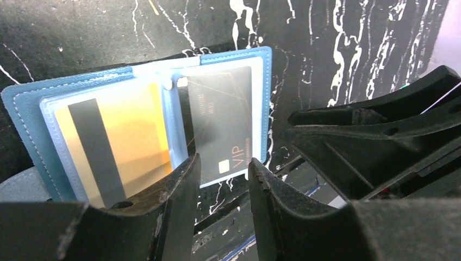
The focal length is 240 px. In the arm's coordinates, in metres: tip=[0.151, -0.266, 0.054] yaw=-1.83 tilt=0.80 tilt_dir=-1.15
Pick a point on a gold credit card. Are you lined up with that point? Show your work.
Gold credit card: at (111, 123)
Where the gripper would land if it went straight down: (201, 147)
Gap right in the picture ≈ -0.056 m
Gap up in the picture ≈ 0.031 m
Picture right, in the arm's axes = (cos(yaw), sin(yaw)) = (cos(-1.83), sin(-1.83)) = (-0.256, -0.967)
Picture up, in the arm's axes = (-sin(yaw), cos(yaw)) = (0.967, -0.256)
Move = gap right · picture right + gap up · picture up = -0.056 · (-0.256, -0.967) + 0.031 · (0.967, -0.256) = (0.044, 0.046) m
Target = tip + move = (0.151, -0.266) + (0.044, 0.046) = (0.195, -0.220) m
Length of the move = √(0.044² + 0.046²) = 0.064 m
Lined up (within 0.02 m)? 0.064 ≥ 0.02, so no
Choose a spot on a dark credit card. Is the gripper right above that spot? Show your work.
Dark credit card: at (215, 92)
Where the gripper would land if it went straight down: (201, 147)
Gap right in the picture ≈ 0.011 m
Gap up in the picture ≈ 0.037 m
Picture right, in the arm's axes = (cos(yaw), sin(yaw)) = (cos(-1.83), sin(-1.83)) = (-0.256, -0.967)
Picture up, in the arm's axes = (-sin(yaw), cos(yaw)) = (0.967, -0.256)
Move = gap right · picture right + gap up · picture up = 0.011 · (-0.256, -0.967) + 0.037 · (0.967, -0.256) = (0.033, -0.020) m
Target = tip + move = (0.151, -0.266) + (0.033, -0.020) = (0.184, -0.286) m
Length of the move = √(0.033² + (-0.020)²) = 0.039 m
Lined up (within 0.02 m)? 0.039 ≥ 0.02, so no
